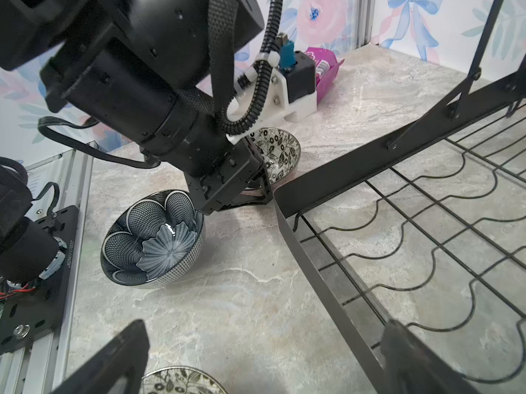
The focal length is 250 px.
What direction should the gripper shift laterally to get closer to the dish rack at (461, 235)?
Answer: right
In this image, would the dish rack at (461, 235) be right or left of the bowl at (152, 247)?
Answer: right
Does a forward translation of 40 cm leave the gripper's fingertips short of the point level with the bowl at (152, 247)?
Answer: No.
